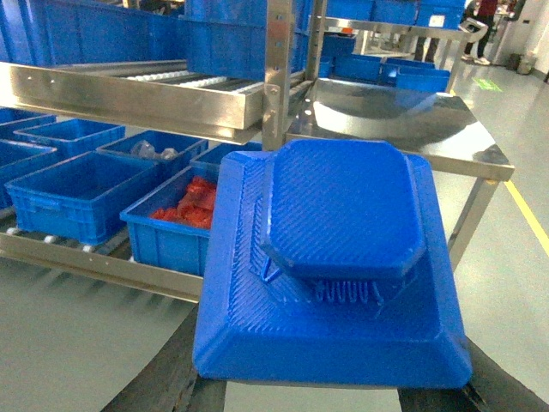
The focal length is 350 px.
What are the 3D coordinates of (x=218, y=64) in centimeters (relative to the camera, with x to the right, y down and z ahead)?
(-21.6, -49.7, 114.8)

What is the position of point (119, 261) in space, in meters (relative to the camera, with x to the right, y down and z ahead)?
(-0.498, 0.143, 1.051)

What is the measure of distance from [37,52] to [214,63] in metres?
0.505

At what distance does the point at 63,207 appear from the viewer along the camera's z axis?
107.6cm

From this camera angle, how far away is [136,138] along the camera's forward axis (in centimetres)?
173.4

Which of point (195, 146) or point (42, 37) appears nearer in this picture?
point (42, 37)

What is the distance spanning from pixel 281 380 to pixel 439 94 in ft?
4.743

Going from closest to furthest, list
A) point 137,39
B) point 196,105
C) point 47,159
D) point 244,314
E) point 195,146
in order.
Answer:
1. point 244,314
2. point 196,105
3. point 137,39
4. point 47,159
5. point 195,146

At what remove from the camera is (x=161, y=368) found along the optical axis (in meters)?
0.066

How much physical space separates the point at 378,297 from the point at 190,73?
1300 millimetres

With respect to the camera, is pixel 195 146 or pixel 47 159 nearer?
pixel 47 159

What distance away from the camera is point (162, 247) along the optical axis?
3.393ft

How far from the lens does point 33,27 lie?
30.37 inches

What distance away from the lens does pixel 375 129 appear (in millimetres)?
962

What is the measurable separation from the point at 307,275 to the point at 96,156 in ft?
5.387

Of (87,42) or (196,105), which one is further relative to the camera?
(87,42)

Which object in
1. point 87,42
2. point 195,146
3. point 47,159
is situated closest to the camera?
point 87,42

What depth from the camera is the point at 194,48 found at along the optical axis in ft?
3.753

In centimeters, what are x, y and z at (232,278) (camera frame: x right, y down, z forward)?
(-1.0, 1.2, 6.6)

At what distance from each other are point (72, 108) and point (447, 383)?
0.914 meters

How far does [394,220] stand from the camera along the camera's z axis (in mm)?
61

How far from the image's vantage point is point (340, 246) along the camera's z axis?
59mm
